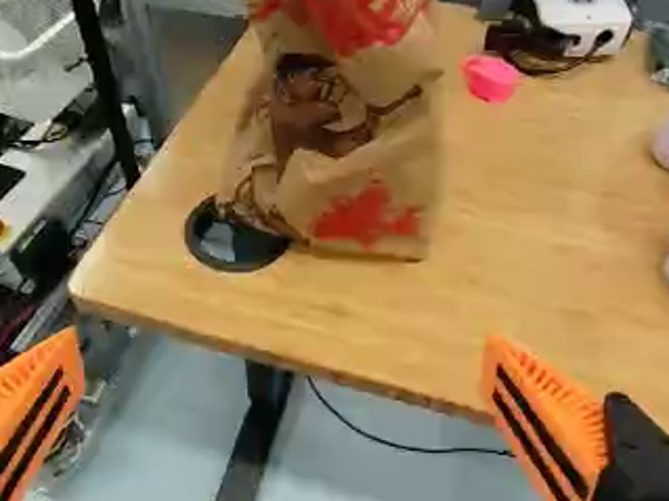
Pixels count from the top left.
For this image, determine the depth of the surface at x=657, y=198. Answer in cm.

Looks like 49.7cm.

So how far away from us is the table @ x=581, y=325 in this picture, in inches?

15.6in.

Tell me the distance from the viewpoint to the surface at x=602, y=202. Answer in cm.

That's 48.8cm.

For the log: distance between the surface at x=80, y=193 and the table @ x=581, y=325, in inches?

That's roughly 27.4in.

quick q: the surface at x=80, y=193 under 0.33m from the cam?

no

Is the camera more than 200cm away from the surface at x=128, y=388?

no

